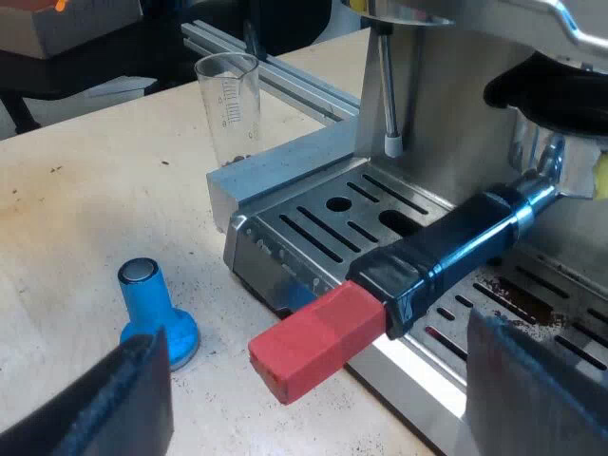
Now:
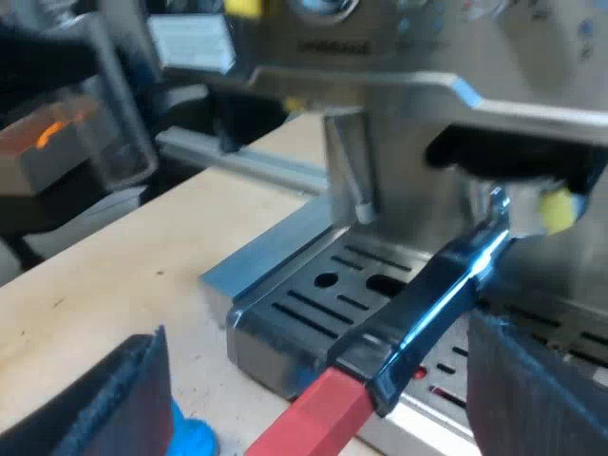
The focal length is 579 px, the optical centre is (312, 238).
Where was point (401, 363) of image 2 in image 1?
[425, 291]
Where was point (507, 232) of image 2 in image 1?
[554, 187]
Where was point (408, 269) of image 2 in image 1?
[425, 212]
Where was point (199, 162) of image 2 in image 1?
[221, 63]
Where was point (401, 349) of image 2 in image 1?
[429, 276]
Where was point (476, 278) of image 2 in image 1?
[517, 225]
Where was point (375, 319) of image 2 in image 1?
[404, 244]
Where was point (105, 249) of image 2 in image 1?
[112, 127]
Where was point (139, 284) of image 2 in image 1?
[141, 169]
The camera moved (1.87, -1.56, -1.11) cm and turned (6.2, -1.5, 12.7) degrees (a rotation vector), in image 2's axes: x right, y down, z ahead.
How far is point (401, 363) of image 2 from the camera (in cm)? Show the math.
In image 1: (425, 291)
Lens distortion: small
Corrected for the turn = (425, 291) rotated by (-6.2, 1.5, -12.7) degrees = (458, 326)
Parallax in x = 458 - 401 = 57 px
Pixels from centre = 458 - 312 = 146 px
Depth = (focal length * move right - pixels from centre * move ahead) / parallax = (579 * 1.87 - 146 * (-1.11)) / 57 = (1082.73 - (-162.06)) / 57 = 1244.79 / 57 = 21.8 cm
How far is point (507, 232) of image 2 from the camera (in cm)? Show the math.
In image 1: (554, 187)
Lens distortion: small
Corrected for the turn = (554, 187) rotated by (-6.2, 1.5, -12.7) degrees = (559, 195)
Parallax in x = 559 - 507 = 52 px
Pixels from centre = 559 - 312 = 247 px
Depth = (focal length * move right - pixels from centre * move ahead) / parallax = (579 * 1.87 - 247 * (-1.11)) / 52 = (1082.73 - (-274.17)) / 52 = 1356.9 / 52 = 26.1 cm
